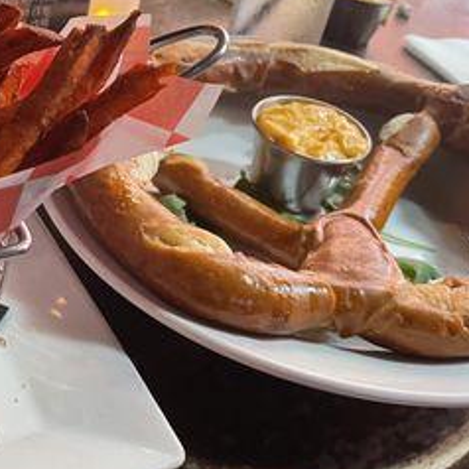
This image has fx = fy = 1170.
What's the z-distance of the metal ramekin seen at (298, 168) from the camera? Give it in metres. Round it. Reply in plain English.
The metal ramekin seen at (298, 168) has a depth from the camera of 0.61 metres.
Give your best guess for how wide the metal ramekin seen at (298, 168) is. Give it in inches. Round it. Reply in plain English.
Edge to edge, the metal ramekin seen at (298, 168) spans 2 inches.
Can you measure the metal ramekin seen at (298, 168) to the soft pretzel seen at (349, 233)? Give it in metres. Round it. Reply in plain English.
The real-world distance between the metal ramekin seen at (298, 168) and the soft pretzel seen at (349, 233) is approximately 0.08 metres.
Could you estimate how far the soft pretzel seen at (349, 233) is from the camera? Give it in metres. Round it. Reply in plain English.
Relative to the camera, the soft pretzel seen at (349, 233) sits at a depth of 0.54 metres.
